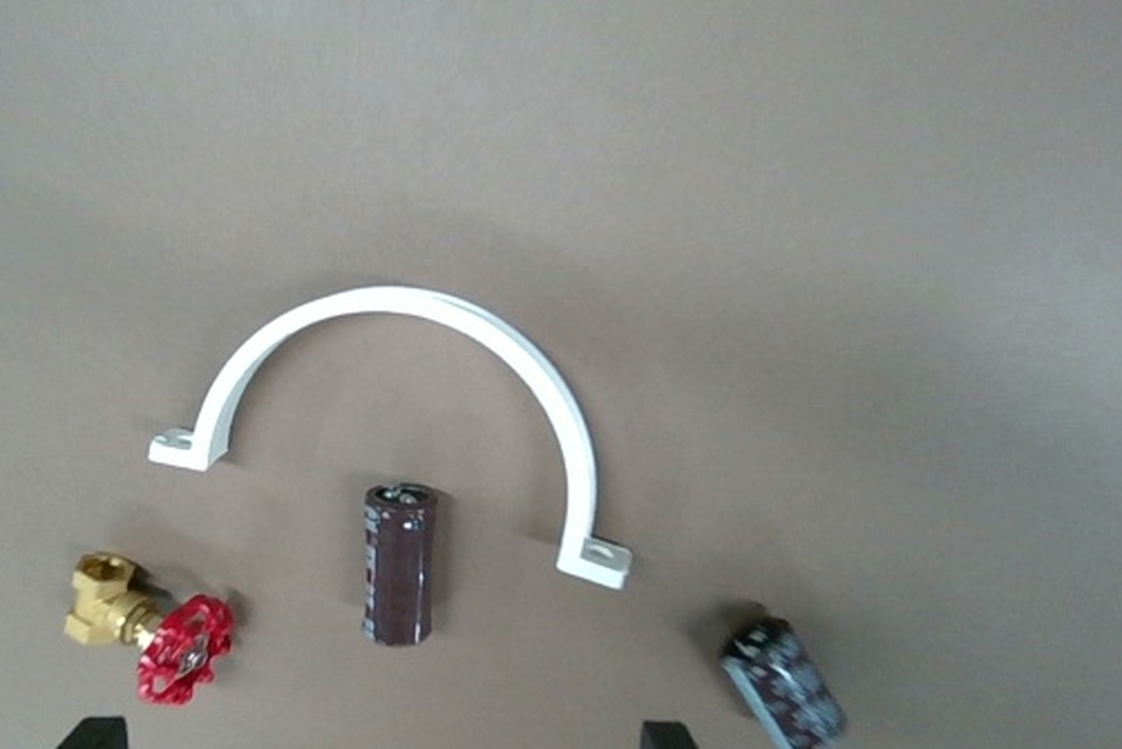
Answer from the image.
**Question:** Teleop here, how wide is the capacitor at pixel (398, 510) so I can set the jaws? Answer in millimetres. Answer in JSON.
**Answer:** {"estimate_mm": 25}

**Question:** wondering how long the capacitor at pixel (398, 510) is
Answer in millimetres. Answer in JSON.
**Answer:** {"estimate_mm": 66}

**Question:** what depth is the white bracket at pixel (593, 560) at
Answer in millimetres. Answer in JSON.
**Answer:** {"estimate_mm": 336}

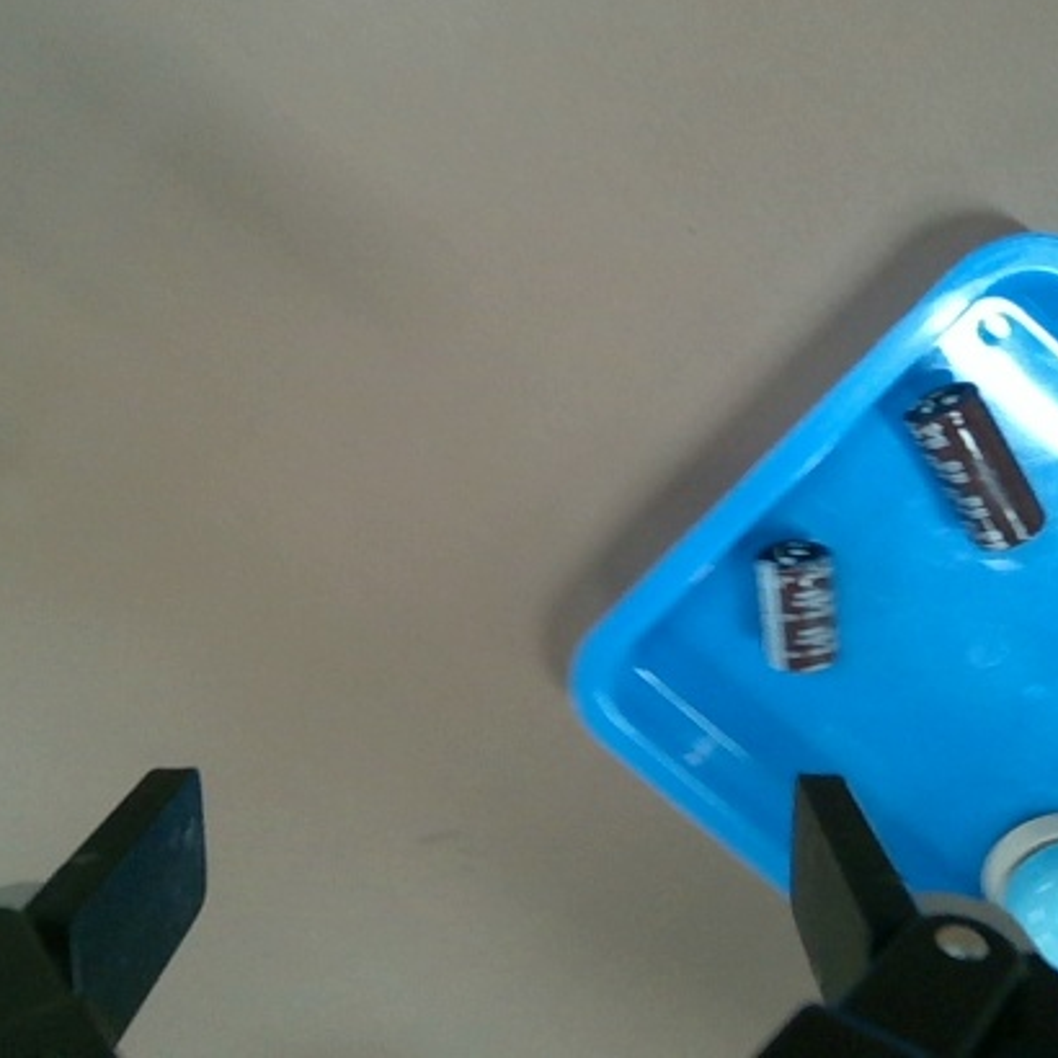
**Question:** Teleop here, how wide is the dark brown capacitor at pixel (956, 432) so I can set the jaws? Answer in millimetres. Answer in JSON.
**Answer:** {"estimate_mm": 28}

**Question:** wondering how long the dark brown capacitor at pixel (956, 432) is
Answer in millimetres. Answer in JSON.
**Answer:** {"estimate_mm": 66}

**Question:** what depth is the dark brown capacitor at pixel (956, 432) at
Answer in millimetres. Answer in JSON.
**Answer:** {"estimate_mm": 368}

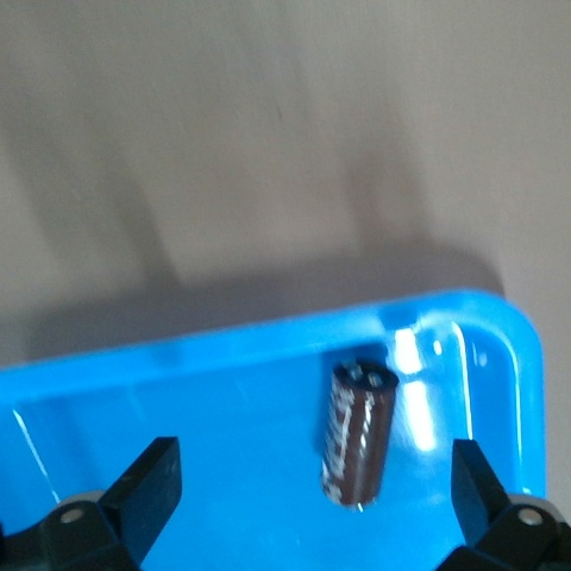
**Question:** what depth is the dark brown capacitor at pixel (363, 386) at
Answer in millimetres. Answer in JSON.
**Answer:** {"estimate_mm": 194}

